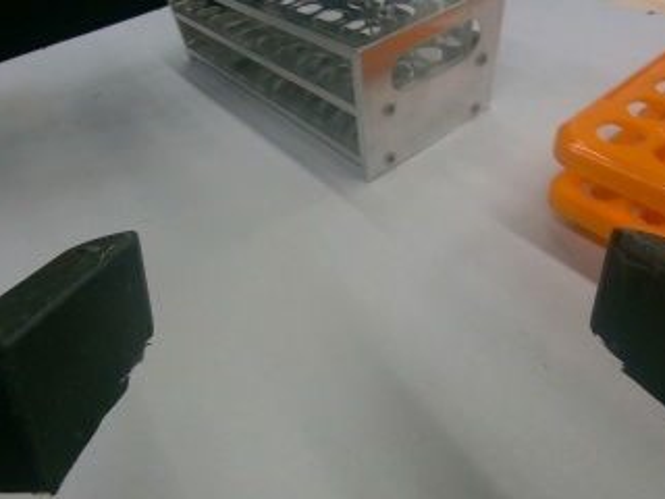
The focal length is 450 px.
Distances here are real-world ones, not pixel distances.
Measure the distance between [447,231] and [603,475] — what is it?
4.54 inches

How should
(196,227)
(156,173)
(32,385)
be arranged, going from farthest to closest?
(156,173) > (196,227) > (32,385)

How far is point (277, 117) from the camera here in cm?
30.9

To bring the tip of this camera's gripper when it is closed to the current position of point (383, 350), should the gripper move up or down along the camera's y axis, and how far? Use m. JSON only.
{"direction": "down", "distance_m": 0.034}

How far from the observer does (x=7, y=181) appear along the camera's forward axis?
0.977 feet

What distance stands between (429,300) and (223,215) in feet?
0.401

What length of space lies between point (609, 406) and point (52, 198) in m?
0.309

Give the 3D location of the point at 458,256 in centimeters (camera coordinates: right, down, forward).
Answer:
(5.8, 0.3, 20.7)

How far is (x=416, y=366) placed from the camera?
0.173 m

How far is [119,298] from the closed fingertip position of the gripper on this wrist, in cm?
5.8

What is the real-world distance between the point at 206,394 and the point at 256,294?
49 mm

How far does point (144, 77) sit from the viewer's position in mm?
377

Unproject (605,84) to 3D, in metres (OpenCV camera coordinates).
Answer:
(0.176, -0.106, 0.286)

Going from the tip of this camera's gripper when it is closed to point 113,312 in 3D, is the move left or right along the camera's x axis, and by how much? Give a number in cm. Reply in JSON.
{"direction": "left", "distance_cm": 4.8}

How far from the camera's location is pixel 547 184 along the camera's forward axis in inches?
9.12

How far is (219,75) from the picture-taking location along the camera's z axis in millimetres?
362

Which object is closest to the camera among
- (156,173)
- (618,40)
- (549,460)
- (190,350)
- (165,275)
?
(549,460)

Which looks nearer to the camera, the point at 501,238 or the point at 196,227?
the point at 501,238

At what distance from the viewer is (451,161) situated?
0.254 meters

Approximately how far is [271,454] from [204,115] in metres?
0.245

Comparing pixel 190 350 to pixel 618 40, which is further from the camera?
pixel 618 40

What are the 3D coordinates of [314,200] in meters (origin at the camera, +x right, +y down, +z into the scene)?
(-0.009, -0.027, 0.246)

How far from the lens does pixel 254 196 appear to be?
0.839 ft

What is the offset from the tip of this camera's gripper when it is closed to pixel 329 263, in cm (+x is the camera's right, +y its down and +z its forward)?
(-1.2, 0.0, 10.3)

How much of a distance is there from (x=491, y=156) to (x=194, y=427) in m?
0.202

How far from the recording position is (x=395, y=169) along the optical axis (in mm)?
255

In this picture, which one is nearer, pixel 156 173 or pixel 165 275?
pixel 165 275
